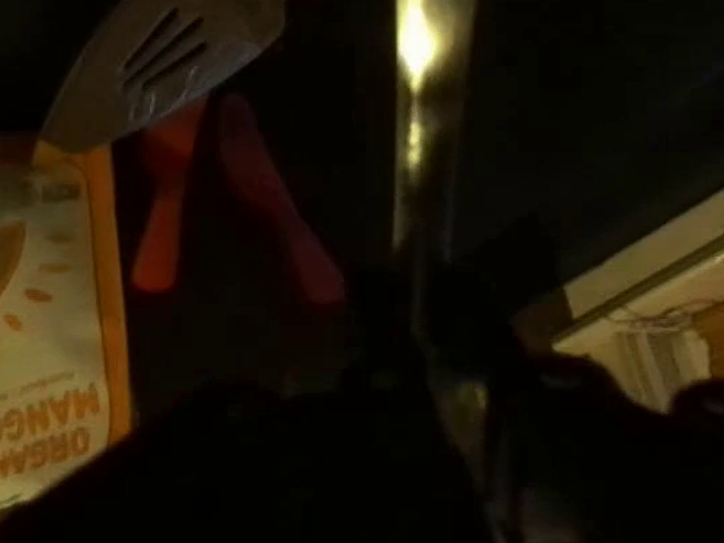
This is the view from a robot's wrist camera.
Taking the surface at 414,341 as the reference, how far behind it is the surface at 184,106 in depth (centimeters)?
23.1 centimeters
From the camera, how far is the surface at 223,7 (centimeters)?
33.5 centimeters
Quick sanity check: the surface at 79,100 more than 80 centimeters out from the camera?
No
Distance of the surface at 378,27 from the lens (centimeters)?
37.8 centimeters
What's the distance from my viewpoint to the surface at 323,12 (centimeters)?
36.3 centimeters
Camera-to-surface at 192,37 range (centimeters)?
34.1 centimeters
